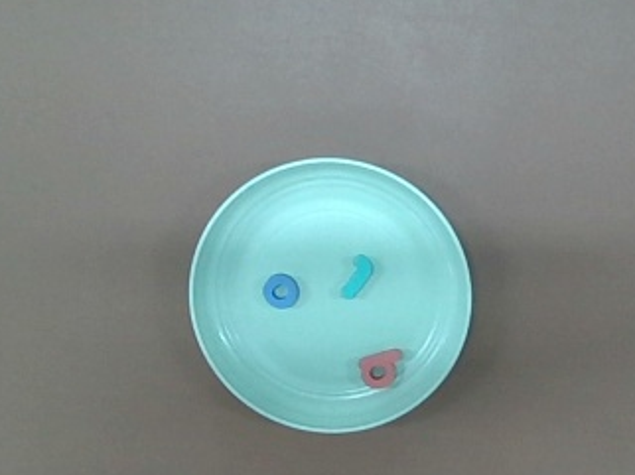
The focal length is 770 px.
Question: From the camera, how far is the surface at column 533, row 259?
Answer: ~21.3in

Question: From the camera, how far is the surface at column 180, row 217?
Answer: ~22.2in

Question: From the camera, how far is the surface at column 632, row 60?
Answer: ~20.2in

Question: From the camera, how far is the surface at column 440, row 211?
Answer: ~21.4in

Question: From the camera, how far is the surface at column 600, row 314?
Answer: ~21.4in

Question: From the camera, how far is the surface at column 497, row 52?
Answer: ~20.6in

